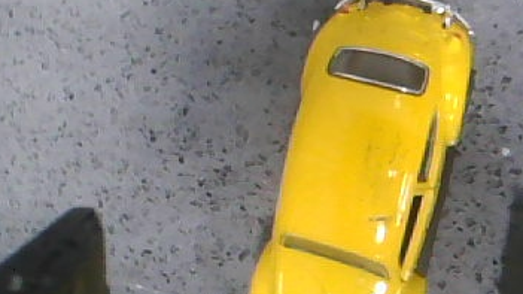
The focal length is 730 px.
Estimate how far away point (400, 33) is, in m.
0.19
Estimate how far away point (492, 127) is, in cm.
20.8
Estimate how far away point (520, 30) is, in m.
0.21
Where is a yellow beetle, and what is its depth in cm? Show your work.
Pixel: (337, 285)
Opposite edges: (287, 162), (437, 199)
Apparent size = √((437 − 287)² + (199 − 162)²) = 154 px
Physical size ≈ 4.0 cm
Depth = focal length × physical size ÷ apparent size = 730 × 4.0 ÷ 154 = 19.0 cm
